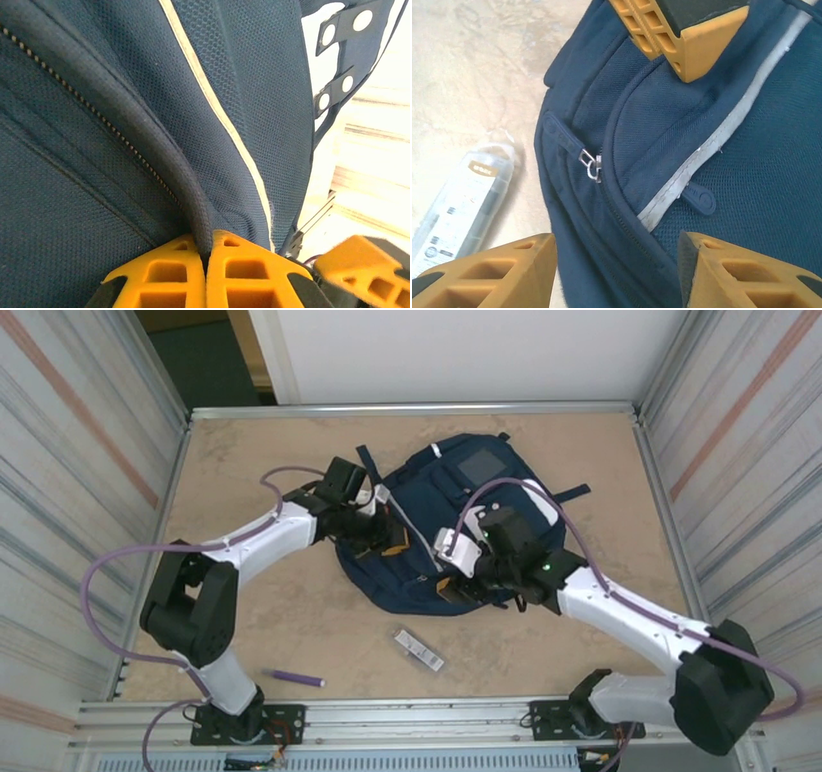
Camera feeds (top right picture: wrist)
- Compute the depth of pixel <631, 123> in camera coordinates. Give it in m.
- roughly 0.134m
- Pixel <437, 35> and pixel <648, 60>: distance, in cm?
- roughly 24.2cm
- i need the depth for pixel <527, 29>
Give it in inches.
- roughly 10.8in
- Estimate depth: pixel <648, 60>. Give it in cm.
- roughly 15.0cm
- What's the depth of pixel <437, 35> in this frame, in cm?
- roughly 26.3cm
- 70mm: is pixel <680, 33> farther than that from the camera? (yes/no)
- yes
